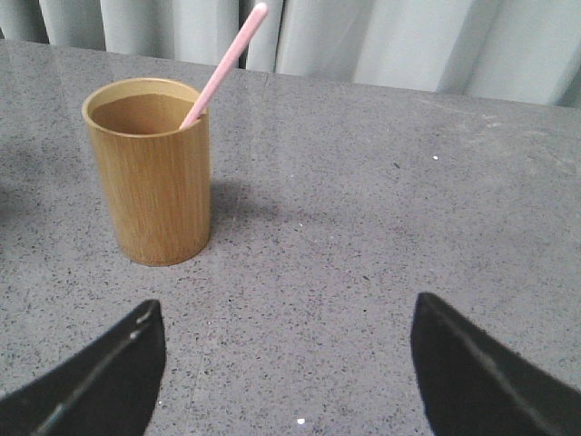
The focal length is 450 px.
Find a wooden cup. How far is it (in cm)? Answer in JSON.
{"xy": [154, 163], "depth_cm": 29.6}
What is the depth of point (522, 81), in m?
0.650
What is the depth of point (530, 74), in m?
0.641
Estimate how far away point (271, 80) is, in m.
0.626
